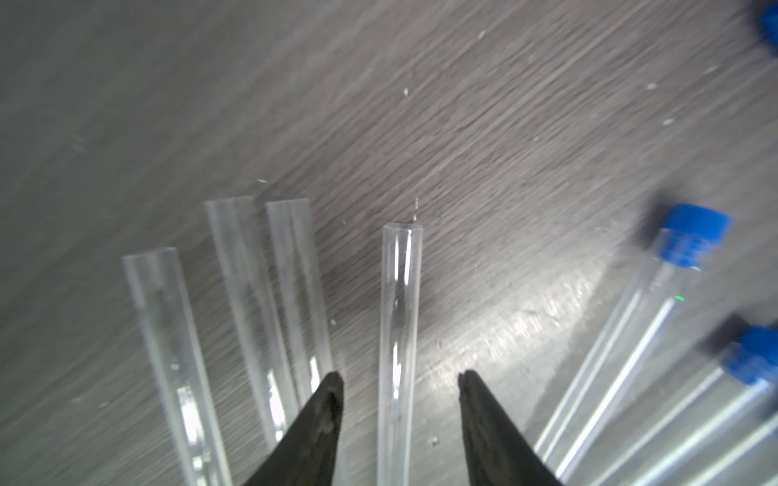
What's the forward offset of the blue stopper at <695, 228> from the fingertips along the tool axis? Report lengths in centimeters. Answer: 2.6 centimeters
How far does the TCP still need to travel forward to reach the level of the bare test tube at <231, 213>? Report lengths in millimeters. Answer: 44 millimeters
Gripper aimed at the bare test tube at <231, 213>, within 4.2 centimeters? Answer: No
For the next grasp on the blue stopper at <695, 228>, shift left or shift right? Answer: Right
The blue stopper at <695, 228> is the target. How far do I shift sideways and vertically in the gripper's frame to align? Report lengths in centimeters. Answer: 10.9 centimeters to the right, 4.7 centimeters up
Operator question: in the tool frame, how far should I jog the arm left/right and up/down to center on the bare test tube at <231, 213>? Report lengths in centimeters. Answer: 6.7 centimeters to the left, 4.5 centimeters up
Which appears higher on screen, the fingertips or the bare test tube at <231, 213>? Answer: The bare test tube at <231, 213>
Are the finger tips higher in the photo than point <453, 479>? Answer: Yes
